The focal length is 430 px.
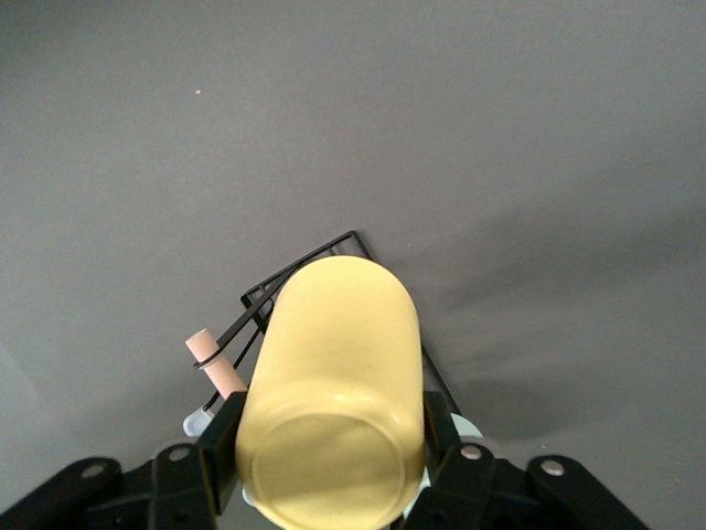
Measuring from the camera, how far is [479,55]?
33.2 cm

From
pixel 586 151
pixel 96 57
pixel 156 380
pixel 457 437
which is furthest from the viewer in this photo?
pixel 156 380

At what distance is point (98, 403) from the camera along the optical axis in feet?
1.624

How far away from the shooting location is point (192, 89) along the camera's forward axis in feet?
1.228

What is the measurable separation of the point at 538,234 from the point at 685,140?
0.126m

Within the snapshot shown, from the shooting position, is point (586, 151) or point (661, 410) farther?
point (661, 410)

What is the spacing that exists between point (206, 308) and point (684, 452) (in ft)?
1.586

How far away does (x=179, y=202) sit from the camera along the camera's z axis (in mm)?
407

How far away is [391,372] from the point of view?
13.5 centimetres

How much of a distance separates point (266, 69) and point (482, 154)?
19.5 centimetres

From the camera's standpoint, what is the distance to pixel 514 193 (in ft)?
1.173

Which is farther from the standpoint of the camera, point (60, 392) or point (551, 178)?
point (60, 392)

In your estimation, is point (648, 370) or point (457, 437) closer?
point (457, 437)

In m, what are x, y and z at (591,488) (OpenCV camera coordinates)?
(0.054, 0.051, 0.097)

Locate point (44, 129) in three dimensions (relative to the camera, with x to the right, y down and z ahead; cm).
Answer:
(-30.0, -13.2, 40.7)

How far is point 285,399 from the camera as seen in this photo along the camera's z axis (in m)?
0.122

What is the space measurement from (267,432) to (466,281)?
0.294 m

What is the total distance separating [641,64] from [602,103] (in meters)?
0.035

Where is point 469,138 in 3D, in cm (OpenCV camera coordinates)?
(9.3, -10.5, 35.1)

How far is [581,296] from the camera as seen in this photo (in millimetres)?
374

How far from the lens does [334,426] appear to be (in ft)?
0.397

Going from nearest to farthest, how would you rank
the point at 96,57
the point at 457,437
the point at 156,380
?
the point at 457,437 → the point at 96,57 → the point at 156,380

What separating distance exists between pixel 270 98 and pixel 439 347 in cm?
27.3
